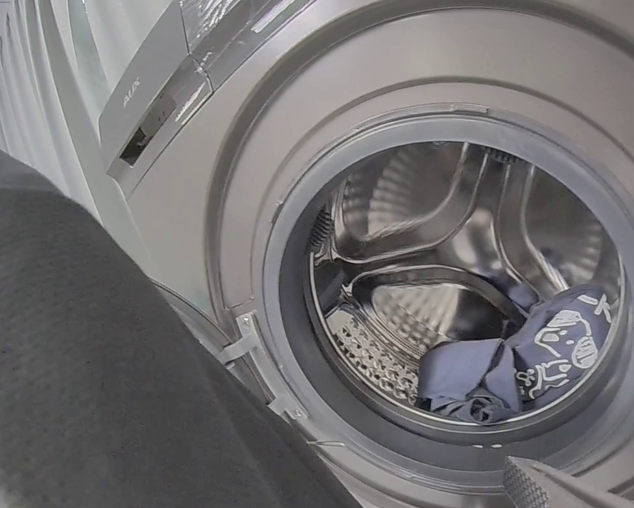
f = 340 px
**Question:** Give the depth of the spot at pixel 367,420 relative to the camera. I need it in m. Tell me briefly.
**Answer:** Measured from the camera, the spot at pixel 367,420 is 0.338m away.

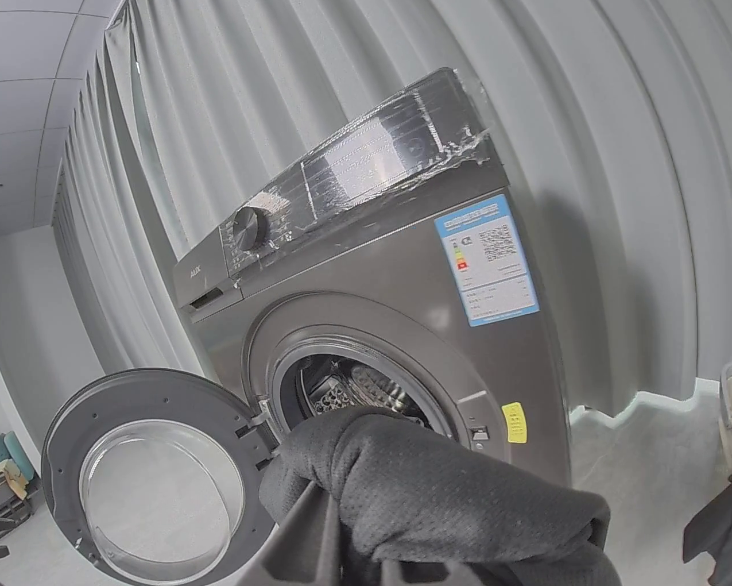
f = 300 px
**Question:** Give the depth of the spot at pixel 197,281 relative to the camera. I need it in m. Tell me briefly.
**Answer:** Measured from the camera, the spot at pixel 197,281 is 0.490m away.

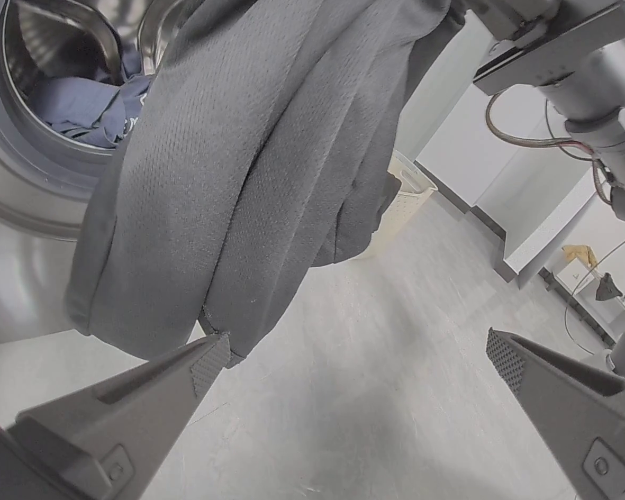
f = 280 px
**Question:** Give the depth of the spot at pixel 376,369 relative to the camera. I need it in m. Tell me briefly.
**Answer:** Measured from the camera, the spot at pixel 376,369 is 0.703m away.

